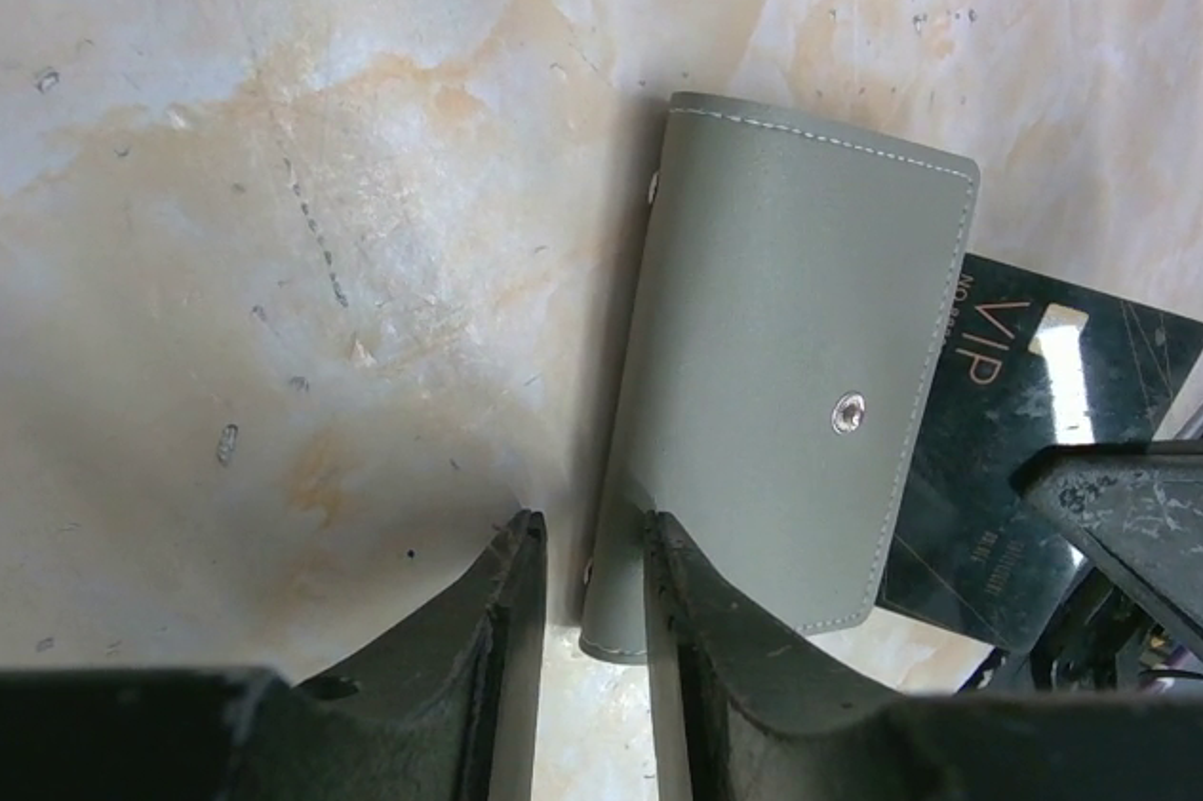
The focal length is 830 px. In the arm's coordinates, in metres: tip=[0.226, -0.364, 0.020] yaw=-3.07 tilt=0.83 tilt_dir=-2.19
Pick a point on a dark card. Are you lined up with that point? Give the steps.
Dark card: at (1063, 368)
Going straight down, the gripper lands at: (561, 515)
Error right in the image ≈ 0.104 m
Error up in the image ≈ 0.025 m
Image right, in the arm's axes = (cos(yaw), sin(yaw)) = (cos(-3.07), sin(-3.07)) = (-0.997, -0.072)
Image up, in the arm's axes = (-sin(yaw), cos(yaw)) = (0.072, -0.997)
Move = error right × image right + error up × image up = 0.104 × (-0.997, -0.072) + 0.025 × (0.072, -0.997) = (-0.102, -0.032) m
Target = tip + move = (0.226, -0.364) + (-0.102, -0.032) = (0.124, -0.396) m
Length of the move = √((-0.102)² + (-0.032)²) = 0.107 m
Lined up (within 0.02 m)? 0.107 ≥ 0.02, so no
